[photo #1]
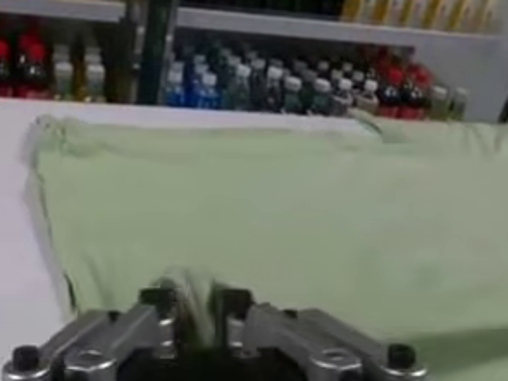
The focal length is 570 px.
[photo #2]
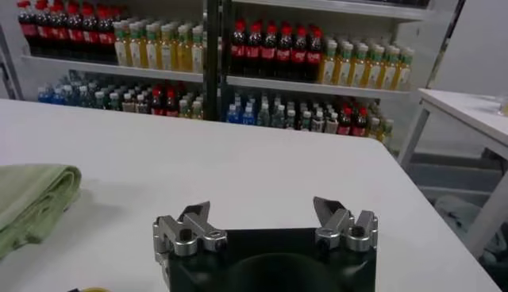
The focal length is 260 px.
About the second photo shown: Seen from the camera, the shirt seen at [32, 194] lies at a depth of 0.291 metres.
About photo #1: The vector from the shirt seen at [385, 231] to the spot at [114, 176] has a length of 0.199 metres.
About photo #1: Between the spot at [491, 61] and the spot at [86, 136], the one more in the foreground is the spot at [86, 136].
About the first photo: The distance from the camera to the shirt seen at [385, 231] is 0.431 metres.
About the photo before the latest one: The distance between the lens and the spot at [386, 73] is 1.545 metres.
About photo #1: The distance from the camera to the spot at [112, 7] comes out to 1.118 metres.
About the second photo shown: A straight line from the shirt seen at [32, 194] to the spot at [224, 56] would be 1.039 metres long.
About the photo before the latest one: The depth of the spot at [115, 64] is 1.218 metres.
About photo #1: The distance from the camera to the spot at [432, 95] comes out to 1.571 metres.
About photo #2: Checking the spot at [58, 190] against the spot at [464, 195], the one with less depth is the spot at [58, 190].
